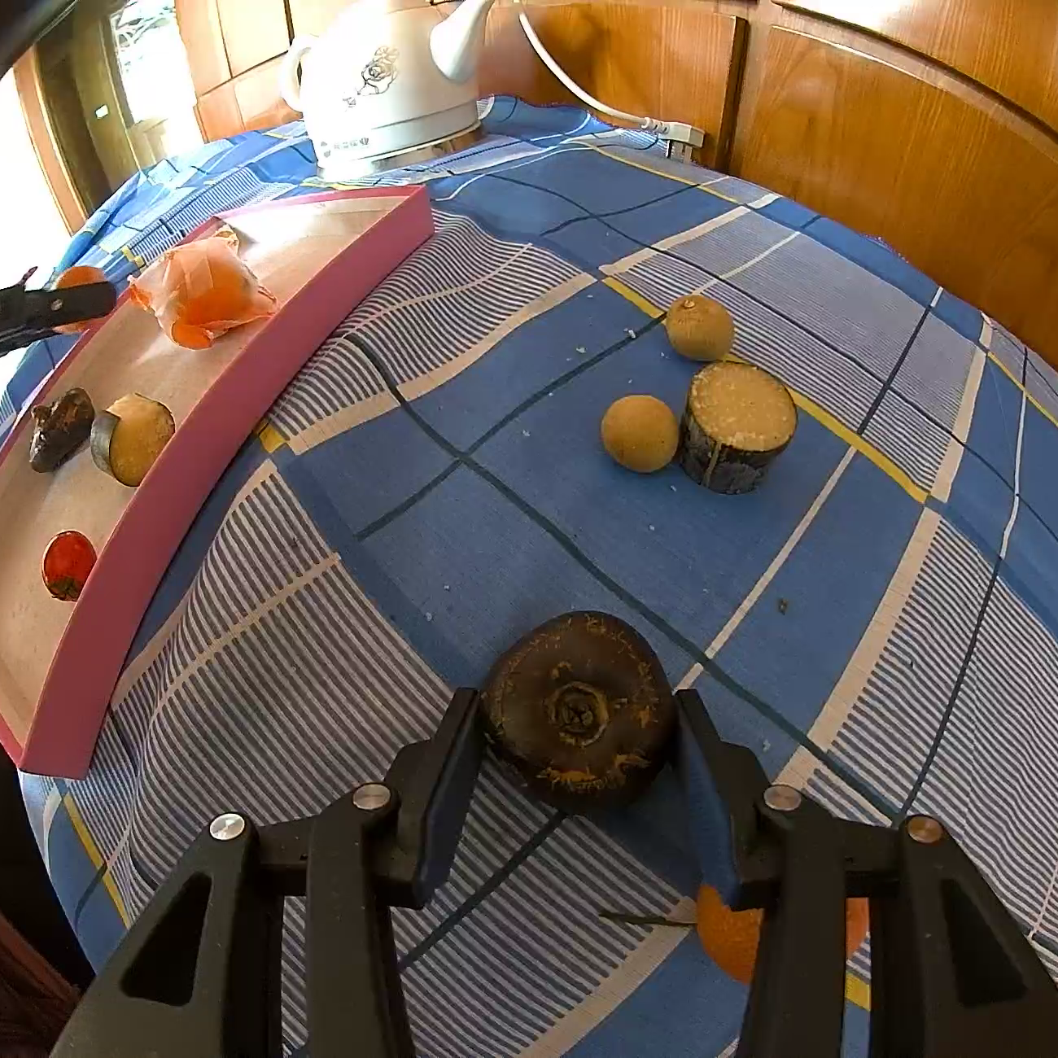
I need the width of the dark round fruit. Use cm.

4.2 cm

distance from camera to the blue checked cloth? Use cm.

13.5 cm

